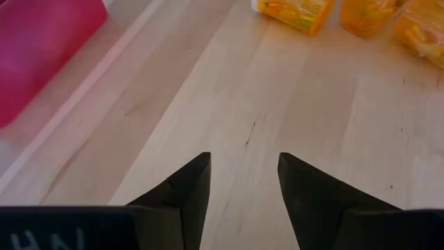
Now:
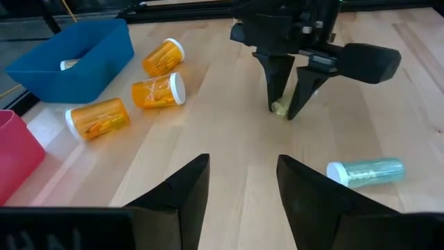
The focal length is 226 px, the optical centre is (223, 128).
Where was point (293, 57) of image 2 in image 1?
out of view
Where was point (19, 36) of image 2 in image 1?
out of view
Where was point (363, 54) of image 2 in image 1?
moved
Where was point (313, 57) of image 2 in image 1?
out of view
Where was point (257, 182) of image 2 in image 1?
[370, 98]
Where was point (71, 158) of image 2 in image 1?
[138, 25]
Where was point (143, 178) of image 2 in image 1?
[224, 63]
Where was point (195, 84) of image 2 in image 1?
out of view
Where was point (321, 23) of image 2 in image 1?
out of view
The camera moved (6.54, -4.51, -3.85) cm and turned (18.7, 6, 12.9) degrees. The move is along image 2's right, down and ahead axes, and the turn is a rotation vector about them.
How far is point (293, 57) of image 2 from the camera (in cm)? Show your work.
In image 1: out of view, so can't triangulate
Depth by eye ≈ 29.3 cm
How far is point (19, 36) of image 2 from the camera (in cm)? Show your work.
In image 1: out of view, so can't triangulate
Depth by eye ≈ 293.9 cm
